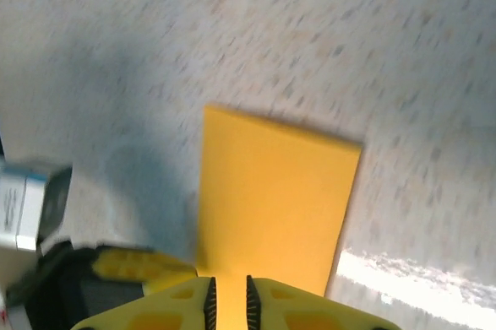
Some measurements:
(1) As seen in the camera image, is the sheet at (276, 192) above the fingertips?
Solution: Yes.
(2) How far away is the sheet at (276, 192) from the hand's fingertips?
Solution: Estimated at 8.1 centimetres.
